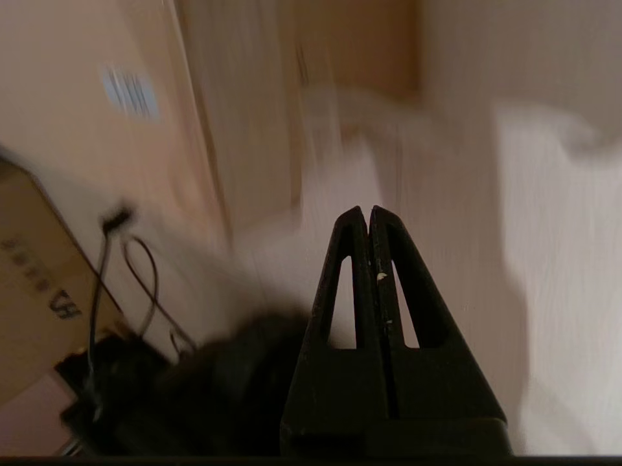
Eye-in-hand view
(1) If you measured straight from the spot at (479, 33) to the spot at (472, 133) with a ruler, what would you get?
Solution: 2.0 inches
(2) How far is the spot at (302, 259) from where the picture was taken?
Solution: 15.8 inches
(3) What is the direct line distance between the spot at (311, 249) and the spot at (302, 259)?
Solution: 0.9 inches
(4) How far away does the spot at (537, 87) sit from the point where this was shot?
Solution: 7.6 inches
